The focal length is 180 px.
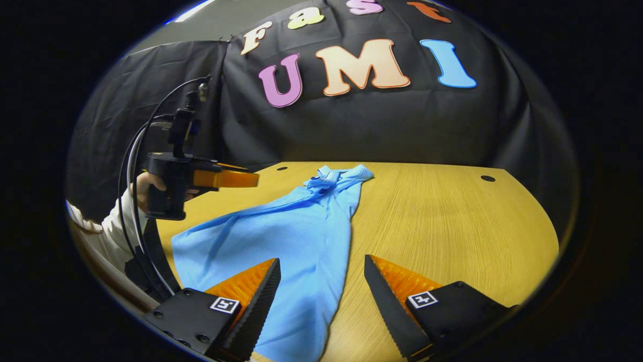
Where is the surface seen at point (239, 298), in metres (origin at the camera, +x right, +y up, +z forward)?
(-0.048, -0.077, 0.067)

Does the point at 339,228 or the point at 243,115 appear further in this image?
the point at 243,115

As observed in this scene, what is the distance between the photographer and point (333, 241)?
0.25 metres

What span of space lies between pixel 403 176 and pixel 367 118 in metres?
0.31

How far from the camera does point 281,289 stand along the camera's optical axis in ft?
0.56

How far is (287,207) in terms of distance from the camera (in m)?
0.38

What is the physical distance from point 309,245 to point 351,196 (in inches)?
7.14

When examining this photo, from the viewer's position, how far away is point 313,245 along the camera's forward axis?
253 millimetres

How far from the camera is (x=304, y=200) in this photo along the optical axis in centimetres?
38.8

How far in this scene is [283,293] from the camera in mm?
165

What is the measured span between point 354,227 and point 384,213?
0.247ft

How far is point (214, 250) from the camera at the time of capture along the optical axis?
248mm

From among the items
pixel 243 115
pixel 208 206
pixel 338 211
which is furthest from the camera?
pixel 243 115

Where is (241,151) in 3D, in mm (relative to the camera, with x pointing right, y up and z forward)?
(-510, 214, 989)

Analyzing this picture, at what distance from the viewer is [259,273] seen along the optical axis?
0.10 metres

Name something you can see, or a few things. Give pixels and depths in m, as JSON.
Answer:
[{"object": "table", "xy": [460, 225], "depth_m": 0.222}, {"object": "shirt", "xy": [295, 241], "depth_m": 0.270}]

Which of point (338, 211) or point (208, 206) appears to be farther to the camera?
point (208, 206)

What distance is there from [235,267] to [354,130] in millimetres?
668
